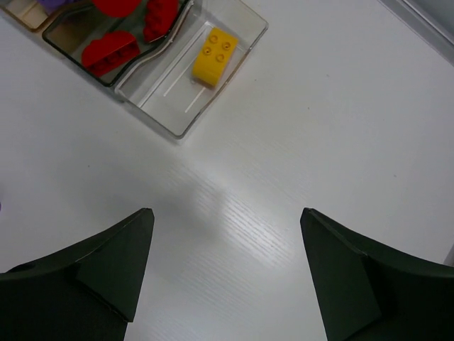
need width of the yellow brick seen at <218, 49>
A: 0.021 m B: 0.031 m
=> B
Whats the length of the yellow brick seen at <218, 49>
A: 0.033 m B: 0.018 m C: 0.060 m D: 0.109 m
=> C
